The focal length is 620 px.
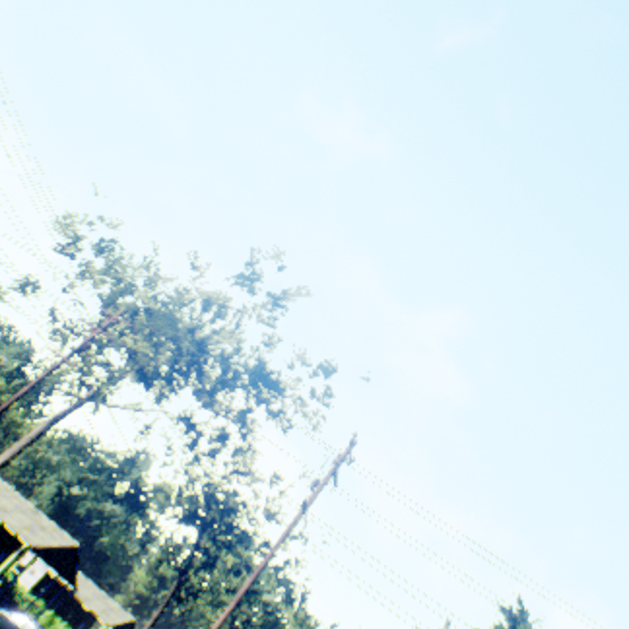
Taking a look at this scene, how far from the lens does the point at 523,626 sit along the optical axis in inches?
1618

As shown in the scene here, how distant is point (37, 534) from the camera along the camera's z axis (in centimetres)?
5174

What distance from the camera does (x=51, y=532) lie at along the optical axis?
53.6 metres

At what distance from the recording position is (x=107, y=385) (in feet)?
114

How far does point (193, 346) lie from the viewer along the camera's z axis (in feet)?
109

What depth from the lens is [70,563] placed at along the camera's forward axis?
56.5 m

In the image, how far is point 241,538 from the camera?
64668 millimetres

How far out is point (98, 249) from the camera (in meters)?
41.1
